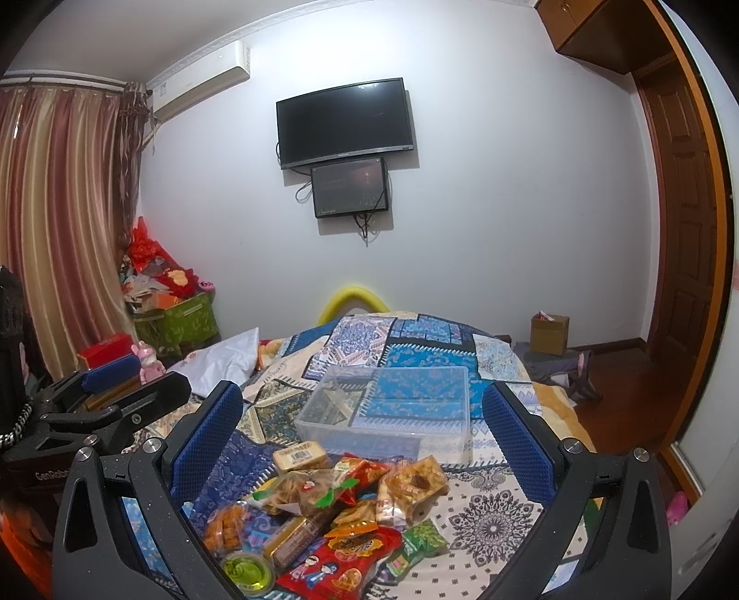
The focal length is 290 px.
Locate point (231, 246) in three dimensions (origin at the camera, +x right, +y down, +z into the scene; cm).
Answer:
(-81.7, -37.3, 164.5)

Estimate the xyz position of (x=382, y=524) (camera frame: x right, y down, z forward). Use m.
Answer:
(0.025, 0.251, 0.257)

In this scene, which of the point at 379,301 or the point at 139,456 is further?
the point at 379,301

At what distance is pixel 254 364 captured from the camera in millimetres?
1011

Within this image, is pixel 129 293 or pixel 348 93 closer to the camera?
pixel 348 93

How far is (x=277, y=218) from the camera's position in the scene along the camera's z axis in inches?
61.05

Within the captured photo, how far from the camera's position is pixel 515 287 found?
143.7 centimetres

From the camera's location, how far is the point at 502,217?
1.338 metres

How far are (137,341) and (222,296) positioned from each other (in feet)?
2.243

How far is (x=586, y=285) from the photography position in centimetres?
133.9

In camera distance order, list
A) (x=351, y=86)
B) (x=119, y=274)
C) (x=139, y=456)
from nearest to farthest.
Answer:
(x=139, y=456), (x=351, y=86), (x=119, y=274)

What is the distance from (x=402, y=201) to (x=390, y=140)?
33.1cm

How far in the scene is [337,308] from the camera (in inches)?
64.08

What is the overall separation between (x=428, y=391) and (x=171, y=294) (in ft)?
5.152

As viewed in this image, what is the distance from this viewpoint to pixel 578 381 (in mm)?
1080

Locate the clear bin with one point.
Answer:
(385, 406)

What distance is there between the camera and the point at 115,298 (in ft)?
4.166

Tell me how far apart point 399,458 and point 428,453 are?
44 millimetres
